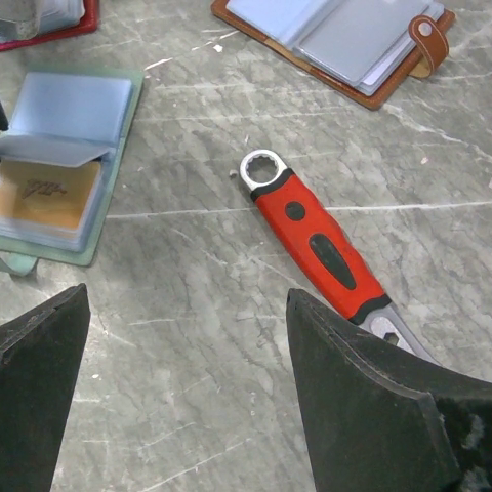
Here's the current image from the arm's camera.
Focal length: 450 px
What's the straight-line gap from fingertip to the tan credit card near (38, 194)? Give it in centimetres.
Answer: 20.8 centimeters
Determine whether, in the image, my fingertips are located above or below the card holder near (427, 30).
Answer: Below
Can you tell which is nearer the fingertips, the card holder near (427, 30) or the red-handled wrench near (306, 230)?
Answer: The red-handled wrench
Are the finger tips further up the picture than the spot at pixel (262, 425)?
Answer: Yes
